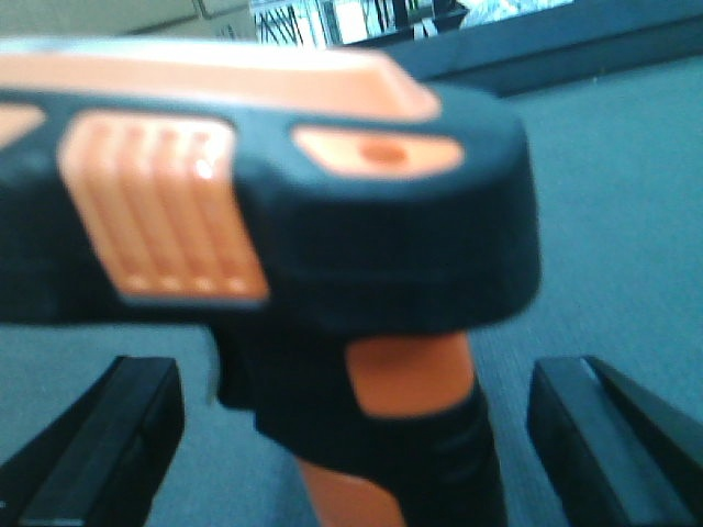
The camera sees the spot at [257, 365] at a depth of 8.1cm.
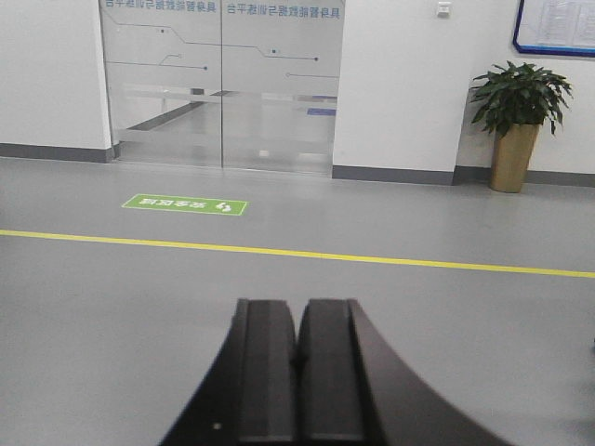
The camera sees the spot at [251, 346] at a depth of 10.4cm.
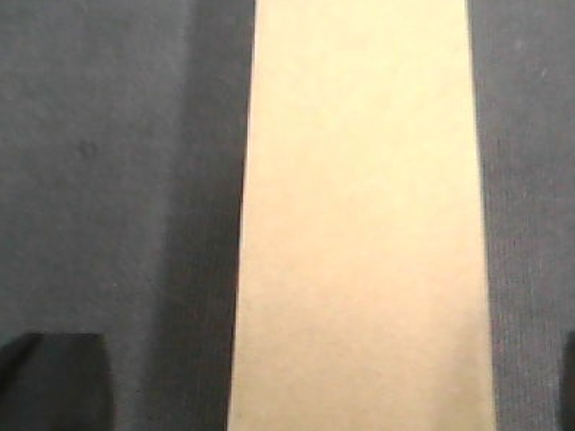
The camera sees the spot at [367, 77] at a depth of 16.2cm.
